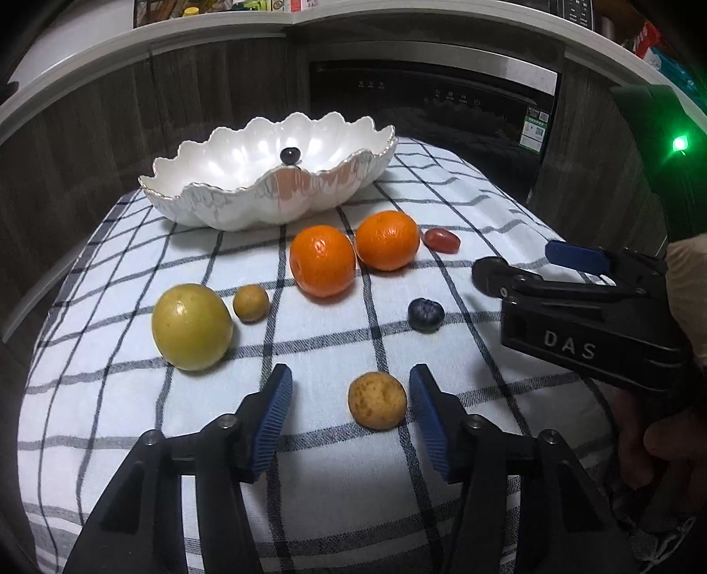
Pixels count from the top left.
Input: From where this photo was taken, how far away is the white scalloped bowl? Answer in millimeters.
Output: 176
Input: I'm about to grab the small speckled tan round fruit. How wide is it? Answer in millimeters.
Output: 26
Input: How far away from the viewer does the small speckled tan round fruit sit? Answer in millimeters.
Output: 107
